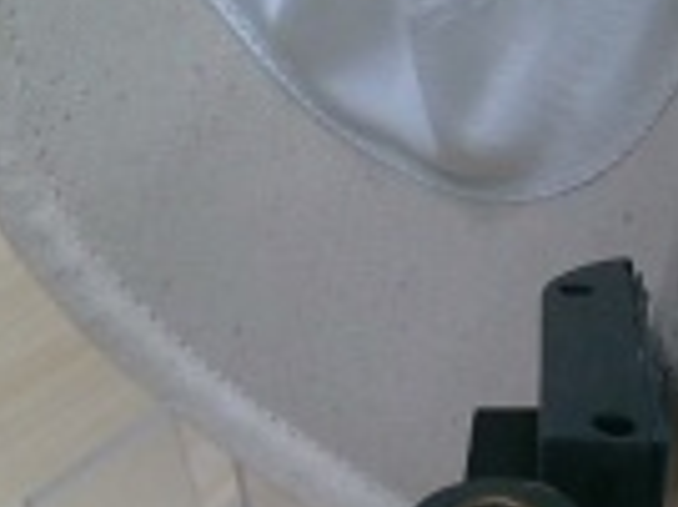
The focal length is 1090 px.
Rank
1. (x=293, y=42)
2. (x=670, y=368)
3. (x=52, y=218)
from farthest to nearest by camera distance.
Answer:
1. (x=293, y=42)
2. (x=52, y=218)
3. (x=670, y=368)

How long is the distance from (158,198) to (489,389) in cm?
5.9

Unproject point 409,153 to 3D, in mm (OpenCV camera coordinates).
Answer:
(12, -17, 187)

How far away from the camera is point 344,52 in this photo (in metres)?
0.191

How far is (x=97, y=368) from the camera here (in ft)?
1.038

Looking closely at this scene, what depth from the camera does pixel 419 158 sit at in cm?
18.7

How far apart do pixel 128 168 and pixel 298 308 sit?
0.033 meters

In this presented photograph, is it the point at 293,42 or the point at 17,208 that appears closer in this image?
the point at 17,208

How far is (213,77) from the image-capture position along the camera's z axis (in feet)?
0.611

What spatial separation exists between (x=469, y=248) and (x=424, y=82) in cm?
3.0

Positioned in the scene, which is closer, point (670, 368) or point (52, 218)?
point (670, 368)

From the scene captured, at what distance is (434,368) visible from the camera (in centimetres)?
16.7

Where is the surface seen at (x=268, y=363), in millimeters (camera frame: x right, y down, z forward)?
(-10, 17, 171)

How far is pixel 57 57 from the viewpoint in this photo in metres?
0.175

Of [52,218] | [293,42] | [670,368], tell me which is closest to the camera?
[670,368]

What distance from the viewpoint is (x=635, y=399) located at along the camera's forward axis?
0.086 meters

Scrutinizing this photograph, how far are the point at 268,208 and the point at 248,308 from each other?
0.057ft

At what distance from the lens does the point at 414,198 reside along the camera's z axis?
18.4 centimetres

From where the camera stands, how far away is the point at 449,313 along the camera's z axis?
6.74 inches

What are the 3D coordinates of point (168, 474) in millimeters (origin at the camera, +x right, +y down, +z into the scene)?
(-31, 42, 215)

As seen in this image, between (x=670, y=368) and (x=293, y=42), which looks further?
(x=293, y=42)

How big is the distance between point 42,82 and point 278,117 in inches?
1.41

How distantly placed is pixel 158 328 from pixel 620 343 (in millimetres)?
91
